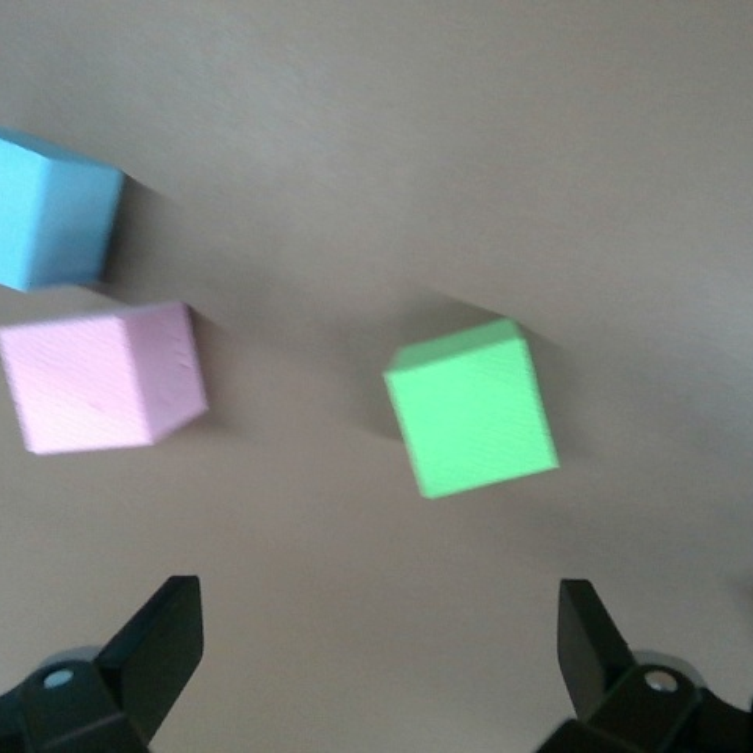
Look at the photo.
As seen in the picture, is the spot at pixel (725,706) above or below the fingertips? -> below
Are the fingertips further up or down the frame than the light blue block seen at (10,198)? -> down
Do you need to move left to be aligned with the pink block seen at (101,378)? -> yep
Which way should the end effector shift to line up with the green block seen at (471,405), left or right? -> right
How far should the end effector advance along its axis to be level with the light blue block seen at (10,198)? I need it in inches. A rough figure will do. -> 4
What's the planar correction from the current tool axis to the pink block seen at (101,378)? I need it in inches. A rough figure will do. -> left 5, up 2
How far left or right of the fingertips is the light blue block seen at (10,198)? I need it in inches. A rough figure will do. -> left 6
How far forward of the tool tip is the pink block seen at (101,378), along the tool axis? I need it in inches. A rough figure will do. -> 5
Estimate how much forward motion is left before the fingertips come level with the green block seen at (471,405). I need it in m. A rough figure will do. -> 0.10
